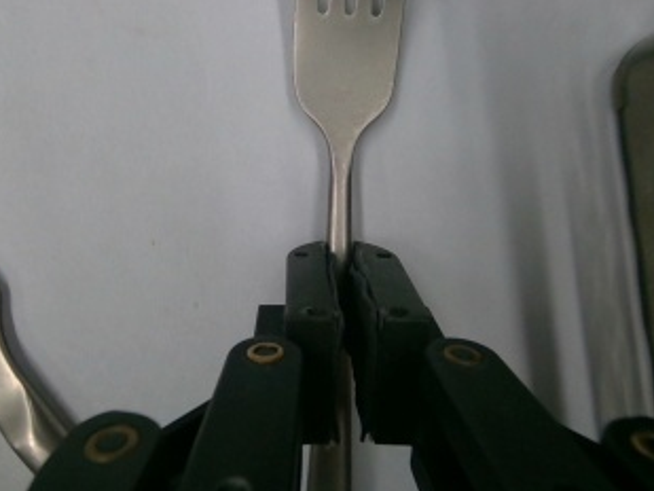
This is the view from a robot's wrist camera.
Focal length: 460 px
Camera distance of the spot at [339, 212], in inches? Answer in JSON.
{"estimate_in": 4.2}

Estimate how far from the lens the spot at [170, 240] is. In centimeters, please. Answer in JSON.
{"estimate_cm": 10.3}

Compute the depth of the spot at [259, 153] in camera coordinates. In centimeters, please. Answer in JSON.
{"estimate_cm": 10.4}

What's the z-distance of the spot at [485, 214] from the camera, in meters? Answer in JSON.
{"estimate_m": 0.110}

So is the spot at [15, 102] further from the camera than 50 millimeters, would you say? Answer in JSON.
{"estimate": true}

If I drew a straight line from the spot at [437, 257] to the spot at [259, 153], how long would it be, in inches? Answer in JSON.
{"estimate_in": 1.9}

